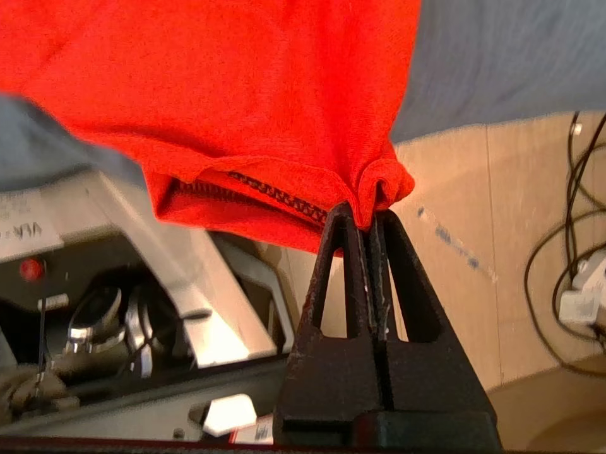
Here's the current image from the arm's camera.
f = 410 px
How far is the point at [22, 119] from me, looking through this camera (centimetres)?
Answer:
Roughly 20.8 cm from the viewpoint.
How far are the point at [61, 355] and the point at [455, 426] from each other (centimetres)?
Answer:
Roughly 66.7 cm in a straight line.
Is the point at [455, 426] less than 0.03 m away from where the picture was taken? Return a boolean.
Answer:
False
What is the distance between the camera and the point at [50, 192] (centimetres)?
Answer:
The point at [50, 192] sits about 51.8 cm away.
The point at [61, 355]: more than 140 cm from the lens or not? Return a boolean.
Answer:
False
